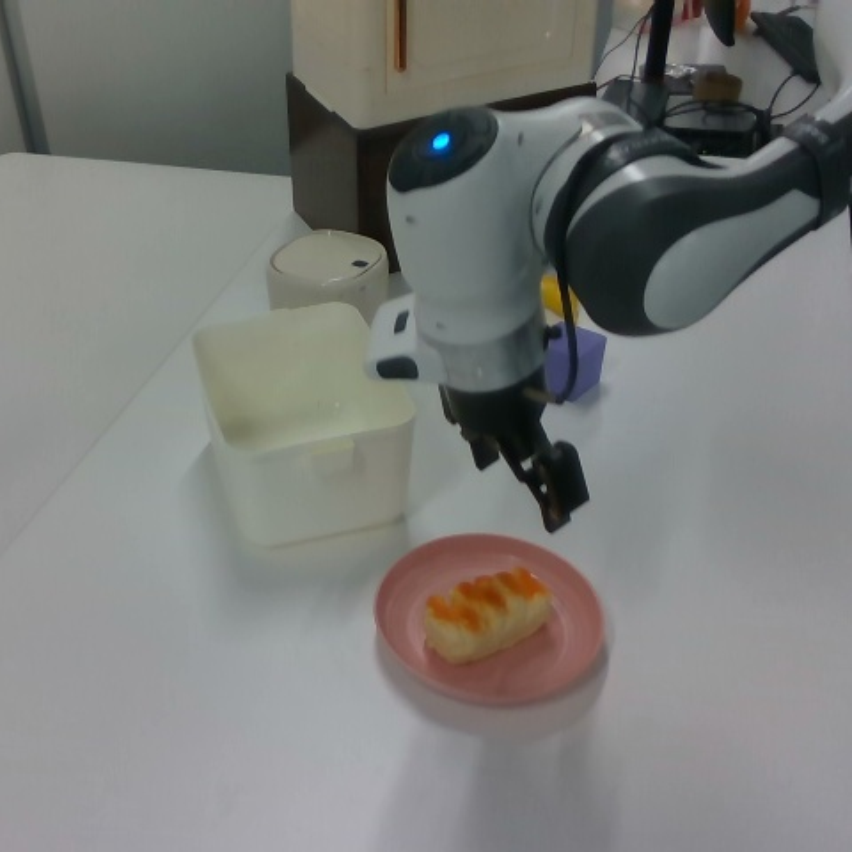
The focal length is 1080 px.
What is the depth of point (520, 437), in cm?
79.9
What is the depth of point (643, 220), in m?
0.60
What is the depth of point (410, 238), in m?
0.67
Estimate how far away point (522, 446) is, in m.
0.80
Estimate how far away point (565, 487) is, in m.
0.80
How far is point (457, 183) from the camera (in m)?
0.64
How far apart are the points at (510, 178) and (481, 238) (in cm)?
3.9
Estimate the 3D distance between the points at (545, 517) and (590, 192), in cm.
29.6
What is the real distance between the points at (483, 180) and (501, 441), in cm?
24.4
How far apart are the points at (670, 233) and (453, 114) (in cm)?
15.4
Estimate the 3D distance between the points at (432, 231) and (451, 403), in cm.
18.0
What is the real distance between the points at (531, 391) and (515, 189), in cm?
16.9
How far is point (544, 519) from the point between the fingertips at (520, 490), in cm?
5.1
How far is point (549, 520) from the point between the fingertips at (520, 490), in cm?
5.2
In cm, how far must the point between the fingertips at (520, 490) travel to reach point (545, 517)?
5.5
